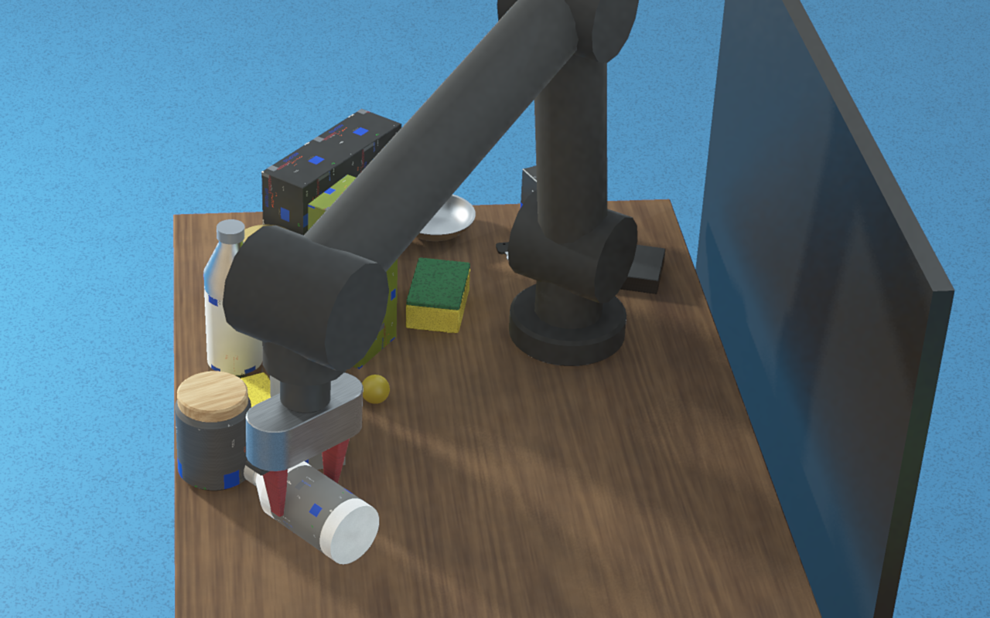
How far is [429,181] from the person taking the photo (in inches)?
79.96

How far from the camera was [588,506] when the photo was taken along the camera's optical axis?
2.268m

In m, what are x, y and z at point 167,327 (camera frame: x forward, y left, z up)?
(3.765, 0.566, -0.033)

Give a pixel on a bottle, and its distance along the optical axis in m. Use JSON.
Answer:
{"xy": [322, 513], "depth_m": 2.032}

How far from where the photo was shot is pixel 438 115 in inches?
81.49

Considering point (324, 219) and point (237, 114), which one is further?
point (237, 114)

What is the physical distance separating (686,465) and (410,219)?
496 millimetres

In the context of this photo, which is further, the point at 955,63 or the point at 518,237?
the point at 955,63

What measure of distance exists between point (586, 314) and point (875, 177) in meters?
0.491

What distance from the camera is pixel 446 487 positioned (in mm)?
2284

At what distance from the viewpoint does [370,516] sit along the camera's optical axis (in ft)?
6.725

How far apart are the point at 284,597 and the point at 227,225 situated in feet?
1.423

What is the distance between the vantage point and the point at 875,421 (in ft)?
6.884

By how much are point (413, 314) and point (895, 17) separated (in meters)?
2.653

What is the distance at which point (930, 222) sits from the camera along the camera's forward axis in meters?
4.154

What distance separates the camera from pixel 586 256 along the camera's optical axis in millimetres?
2395

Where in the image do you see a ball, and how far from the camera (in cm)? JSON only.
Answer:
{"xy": [375, 388], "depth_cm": 238.1}

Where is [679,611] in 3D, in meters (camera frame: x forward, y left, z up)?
(2.139, -0.181, -0.297)

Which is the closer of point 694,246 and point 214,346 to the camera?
point 214,346
